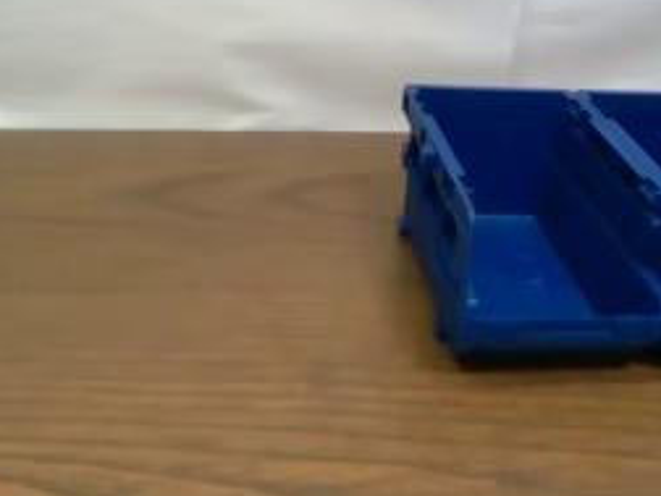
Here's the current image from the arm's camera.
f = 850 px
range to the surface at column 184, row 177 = 56.1 cm
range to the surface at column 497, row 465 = 35.0 cm
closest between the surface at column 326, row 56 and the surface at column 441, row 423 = the surface at column 441, row 423
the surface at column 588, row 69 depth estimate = 64.3 cm
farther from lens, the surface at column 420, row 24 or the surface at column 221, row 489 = the surface at column 420, row 24
